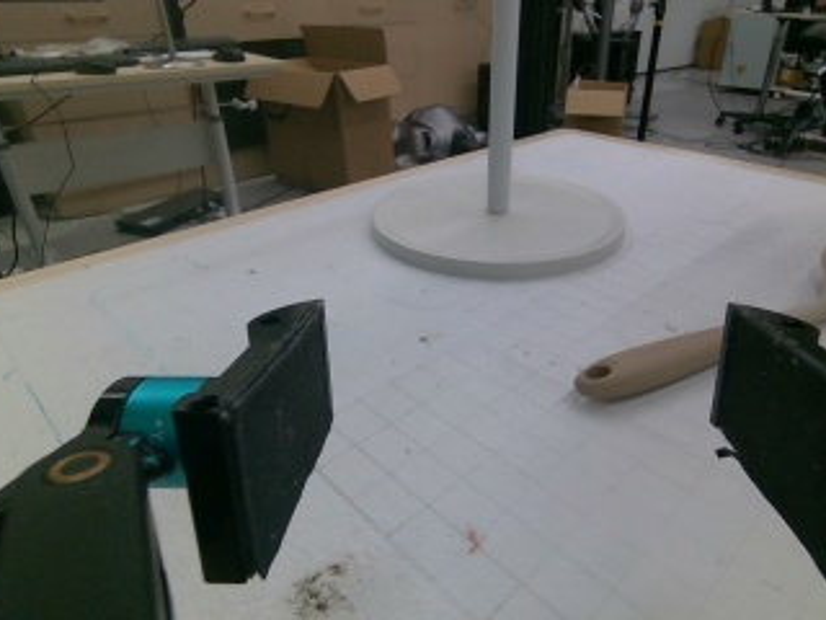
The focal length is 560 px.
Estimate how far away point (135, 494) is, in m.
0.06
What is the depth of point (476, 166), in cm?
62.4
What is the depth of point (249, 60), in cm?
155.8
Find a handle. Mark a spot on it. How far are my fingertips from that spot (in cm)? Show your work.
Where the fingertips would meet: at (515, 346), depth ≈ 11.4 cm
Handle: at (659, 362), depth ≈ 27.8 cm
Forward = object depth - fingertip depth = 27.8 - 11.4 = 16.4 cm
Right of the fingertips ≈ 8.6 cm
Down from the fingertips ≈ 1.9 cm
Distance = √(forward² + right² + down²) = √(16.4² + 8.6² + 1.9²) = 18.6 cm
